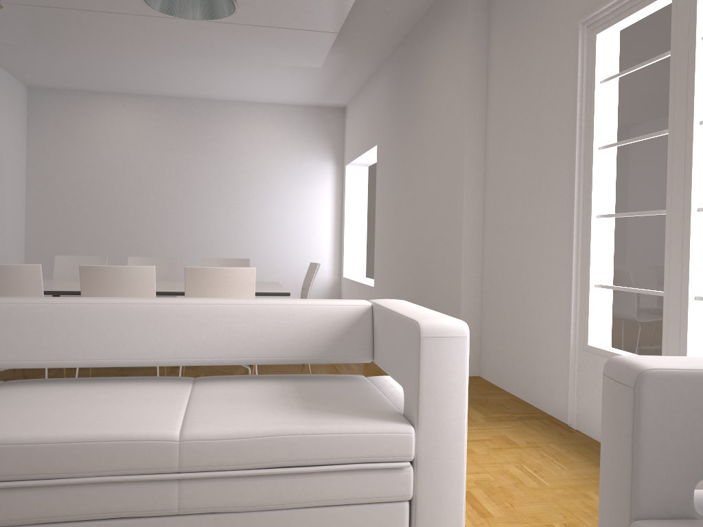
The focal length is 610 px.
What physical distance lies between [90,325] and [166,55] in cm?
573

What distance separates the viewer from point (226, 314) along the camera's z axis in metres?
2.50

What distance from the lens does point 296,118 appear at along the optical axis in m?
10.6

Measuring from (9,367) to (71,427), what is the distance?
2.22 feet

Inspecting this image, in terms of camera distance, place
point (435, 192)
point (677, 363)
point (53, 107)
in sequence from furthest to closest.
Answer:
point (53, 107), point (435, 192), point (677, 363)

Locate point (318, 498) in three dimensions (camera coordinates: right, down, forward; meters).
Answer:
(-0.10, 0.79, 1.94)

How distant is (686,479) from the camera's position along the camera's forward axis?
1.39 metres

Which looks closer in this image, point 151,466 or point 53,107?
point 151,466

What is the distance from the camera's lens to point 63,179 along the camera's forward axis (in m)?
9.90

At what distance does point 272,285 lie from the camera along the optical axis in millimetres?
5283

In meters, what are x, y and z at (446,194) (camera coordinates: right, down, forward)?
(0.87, -0.51, 5.54)

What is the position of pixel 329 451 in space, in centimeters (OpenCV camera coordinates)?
(-7, 64, 193)

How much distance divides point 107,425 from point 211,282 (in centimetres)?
226

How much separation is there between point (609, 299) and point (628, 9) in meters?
1.60

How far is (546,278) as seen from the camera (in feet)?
13.5

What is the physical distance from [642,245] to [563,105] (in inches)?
46.0

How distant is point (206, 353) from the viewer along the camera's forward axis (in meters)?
2.46

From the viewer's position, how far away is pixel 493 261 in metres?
4.94

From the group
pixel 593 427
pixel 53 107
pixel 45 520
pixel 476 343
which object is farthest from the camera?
pixel 53 107

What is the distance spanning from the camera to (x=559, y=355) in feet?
12.9

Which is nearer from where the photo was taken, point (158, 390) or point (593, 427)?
point (158, 390)

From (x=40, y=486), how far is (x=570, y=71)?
361 cm

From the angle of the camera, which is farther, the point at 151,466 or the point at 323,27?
the point at 323,27
